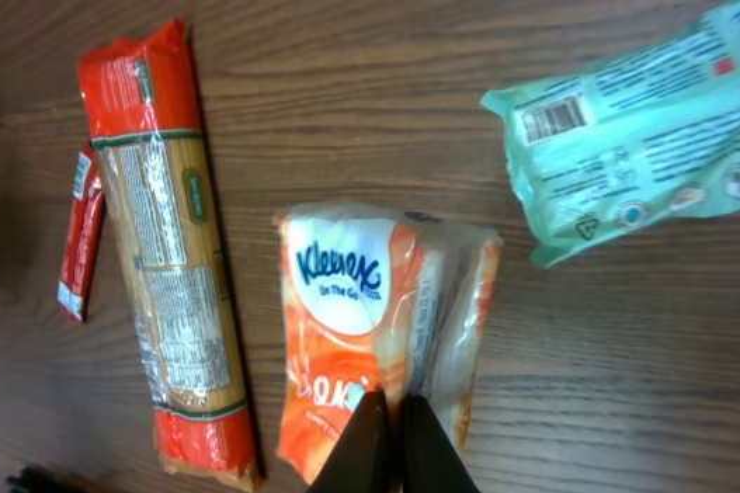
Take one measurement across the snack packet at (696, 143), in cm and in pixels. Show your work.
True size ≈ 6.3 cm
Edges: (664, 44), (719, 214)
Size in the image = √((719 - 664)² + (214 - 44)²) = 179 px
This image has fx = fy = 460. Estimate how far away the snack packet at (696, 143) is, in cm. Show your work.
Distance from the camera = focal length · true size / size in the image = 460 · 6.3 / 179 = 16.2 cm
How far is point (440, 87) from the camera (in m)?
0.220
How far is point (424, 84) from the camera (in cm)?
22.3
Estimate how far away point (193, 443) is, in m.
0.307
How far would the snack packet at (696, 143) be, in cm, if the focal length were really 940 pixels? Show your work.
Distance from the camera = focal length · true size / size in the image = 940 · 6.3 / 179 = 33.1 cm
